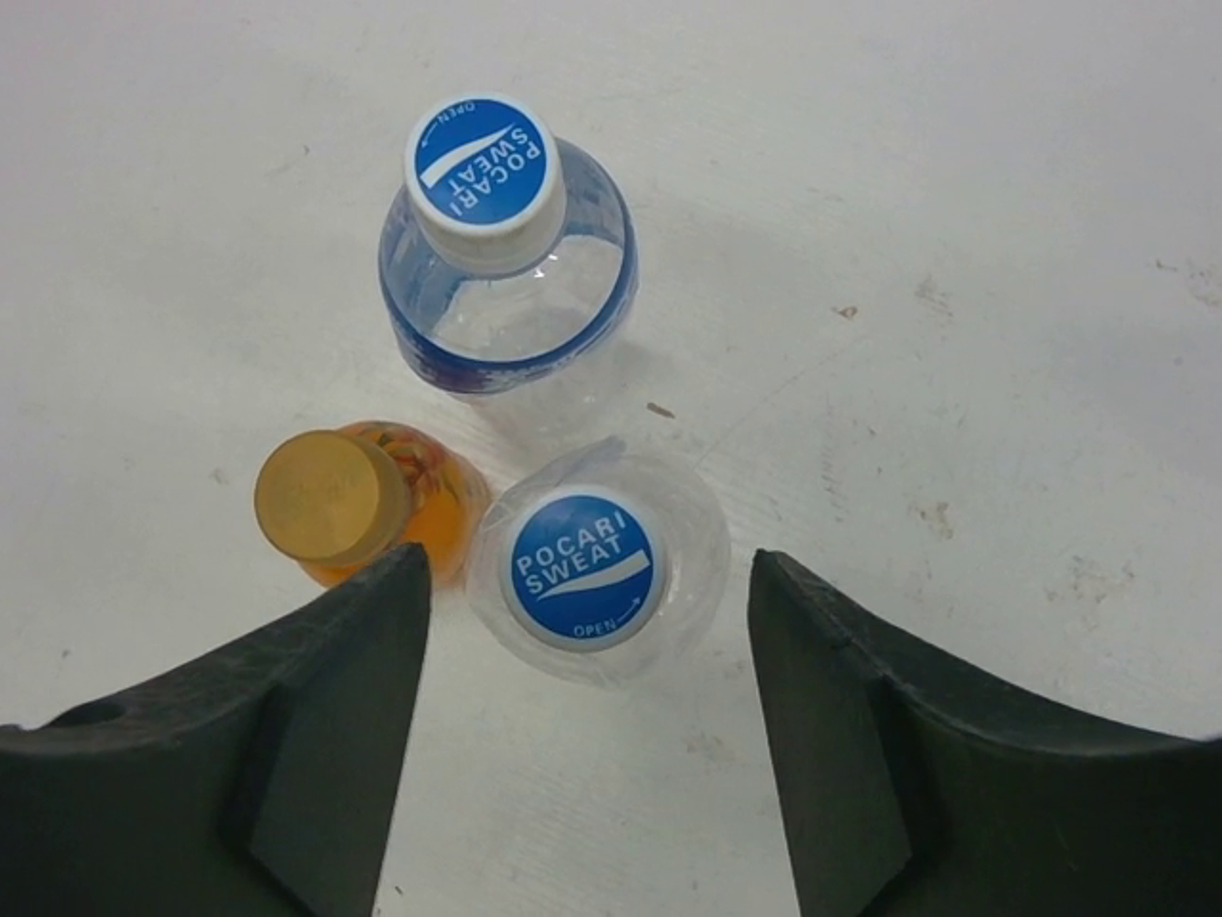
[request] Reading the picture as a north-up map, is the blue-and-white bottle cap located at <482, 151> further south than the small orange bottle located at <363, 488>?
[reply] no
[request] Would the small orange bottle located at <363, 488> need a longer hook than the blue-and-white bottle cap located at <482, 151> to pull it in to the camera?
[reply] yes
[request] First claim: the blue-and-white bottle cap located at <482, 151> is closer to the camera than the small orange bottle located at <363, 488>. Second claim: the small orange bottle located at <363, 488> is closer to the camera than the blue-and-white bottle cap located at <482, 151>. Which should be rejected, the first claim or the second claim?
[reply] the second claim
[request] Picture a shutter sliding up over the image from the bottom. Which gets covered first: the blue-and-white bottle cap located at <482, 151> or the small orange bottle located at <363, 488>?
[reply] the small orange bottle
